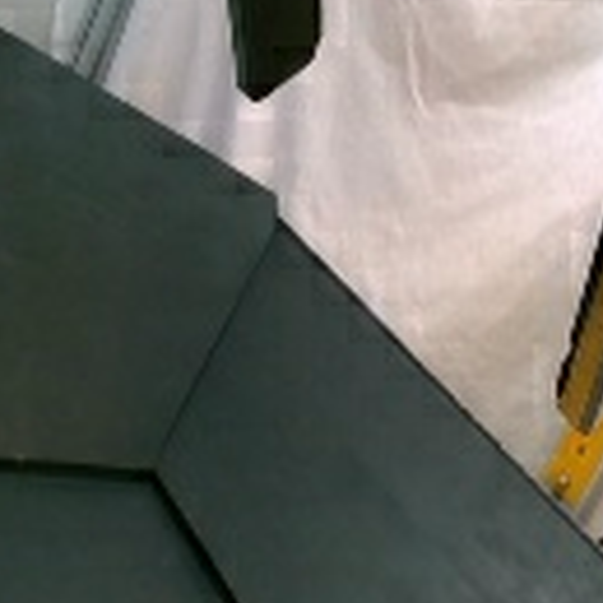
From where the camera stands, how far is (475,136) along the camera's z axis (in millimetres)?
718

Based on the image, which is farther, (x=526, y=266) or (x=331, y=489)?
(x=526, y=266)

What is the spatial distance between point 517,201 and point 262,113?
33.5cm

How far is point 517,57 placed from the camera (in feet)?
2.326

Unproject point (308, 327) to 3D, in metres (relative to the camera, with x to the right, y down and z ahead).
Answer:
(0.007, 0.016, 0.596)

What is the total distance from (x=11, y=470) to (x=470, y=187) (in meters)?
0.453

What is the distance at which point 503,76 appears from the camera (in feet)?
2.346

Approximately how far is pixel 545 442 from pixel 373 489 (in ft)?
0.571

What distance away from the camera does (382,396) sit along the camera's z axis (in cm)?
55.1

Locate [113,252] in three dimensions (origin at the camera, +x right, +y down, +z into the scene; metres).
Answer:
(-0.131, -0.025, 0.527)

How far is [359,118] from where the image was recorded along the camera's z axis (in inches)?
31.57

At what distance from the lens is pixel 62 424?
1.569 feet

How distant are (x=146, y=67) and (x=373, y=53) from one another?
13.32 inches

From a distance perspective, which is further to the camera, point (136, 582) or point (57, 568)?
point (136, 582)

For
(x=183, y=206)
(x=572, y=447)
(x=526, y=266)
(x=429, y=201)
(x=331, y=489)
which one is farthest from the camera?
(x=429, y=201)

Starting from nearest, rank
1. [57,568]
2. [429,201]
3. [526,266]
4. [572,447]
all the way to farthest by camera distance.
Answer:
[57,568] → [572,447] → [526,266] → [429,201]

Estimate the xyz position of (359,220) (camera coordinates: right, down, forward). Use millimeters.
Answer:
(63, -64, 774)

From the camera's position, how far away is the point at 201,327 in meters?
0.586

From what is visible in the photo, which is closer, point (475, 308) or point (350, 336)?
point (350, 336)

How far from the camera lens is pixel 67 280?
49.4 centimetres

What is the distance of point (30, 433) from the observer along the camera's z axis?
0.460m

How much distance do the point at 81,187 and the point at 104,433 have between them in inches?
4.97

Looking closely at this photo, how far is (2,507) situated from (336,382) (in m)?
0.243
